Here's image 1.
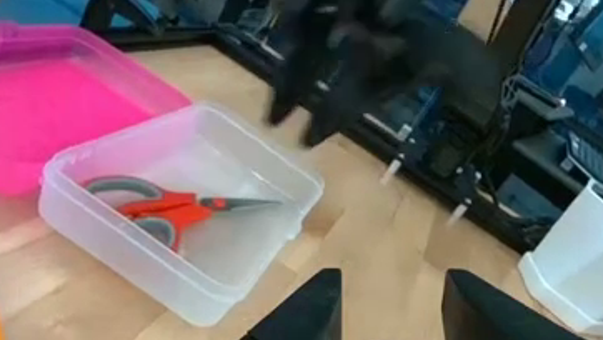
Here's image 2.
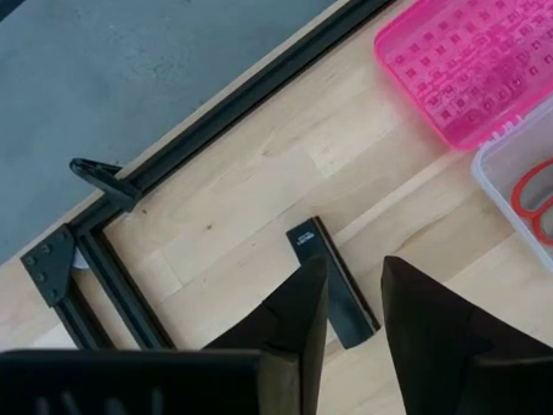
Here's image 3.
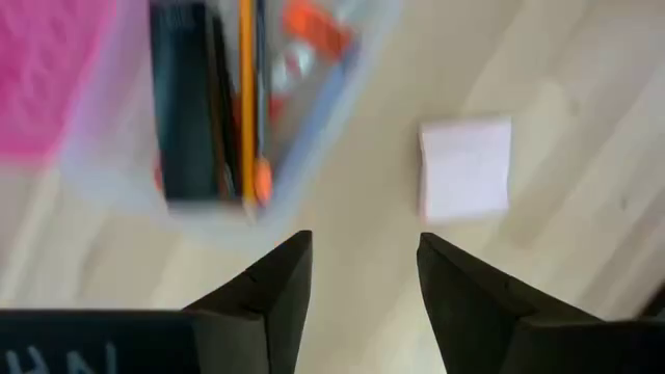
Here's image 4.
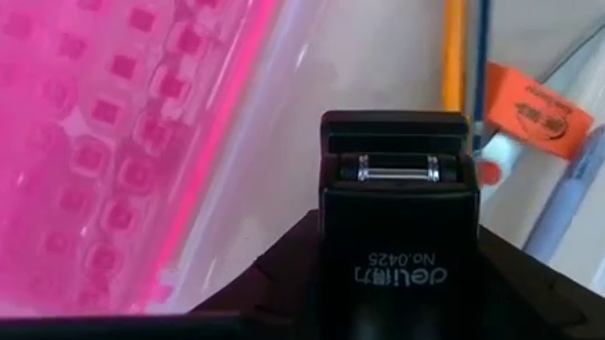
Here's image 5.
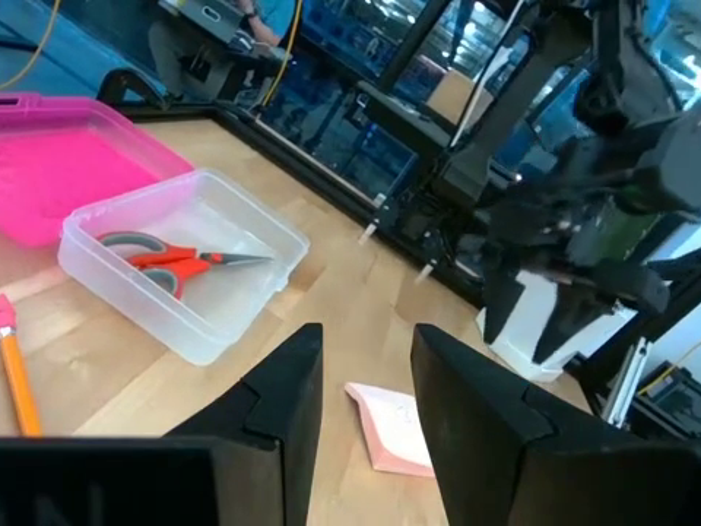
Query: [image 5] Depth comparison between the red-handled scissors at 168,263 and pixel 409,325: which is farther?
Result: Pixel 409,325.
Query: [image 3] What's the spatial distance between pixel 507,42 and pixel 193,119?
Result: Approx. 23.3 cm.
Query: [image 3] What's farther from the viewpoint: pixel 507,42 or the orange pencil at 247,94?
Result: Pixel 507,42.
